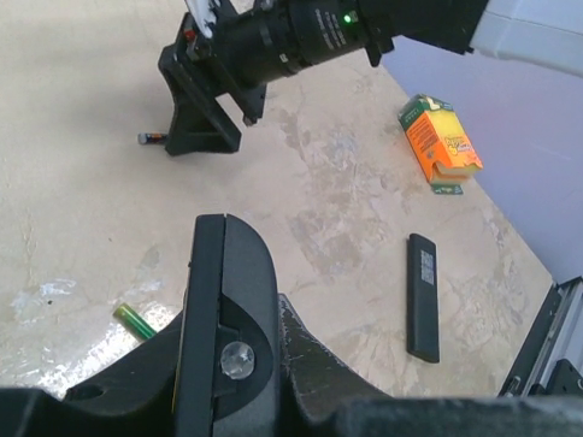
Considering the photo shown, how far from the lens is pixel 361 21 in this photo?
0.323m

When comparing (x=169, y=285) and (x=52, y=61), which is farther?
(x=52, y=61)

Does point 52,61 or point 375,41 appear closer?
point 375,41

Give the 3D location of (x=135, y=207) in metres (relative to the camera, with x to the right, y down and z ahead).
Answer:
(-0.135, -0.009, 0.401)

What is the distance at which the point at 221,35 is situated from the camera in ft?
1.155

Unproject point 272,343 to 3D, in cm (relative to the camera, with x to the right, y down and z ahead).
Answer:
(-0.3, 1.9, 7.2)

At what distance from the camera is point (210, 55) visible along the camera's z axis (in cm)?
34.1

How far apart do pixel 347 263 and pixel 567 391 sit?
33.4cm

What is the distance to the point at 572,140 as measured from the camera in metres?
0.684

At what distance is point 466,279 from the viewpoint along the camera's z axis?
2.000 feet

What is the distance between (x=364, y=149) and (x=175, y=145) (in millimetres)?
291

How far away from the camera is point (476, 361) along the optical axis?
0.544 meters

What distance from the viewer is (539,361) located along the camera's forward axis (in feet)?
2.002

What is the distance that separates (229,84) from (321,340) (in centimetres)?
24.2

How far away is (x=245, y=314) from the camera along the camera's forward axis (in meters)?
0.072

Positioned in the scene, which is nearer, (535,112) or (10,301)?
(10,301)

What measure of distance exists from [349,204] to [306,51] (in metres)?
0.244

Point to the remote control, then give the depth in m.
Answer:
(423,301), 0.525 m
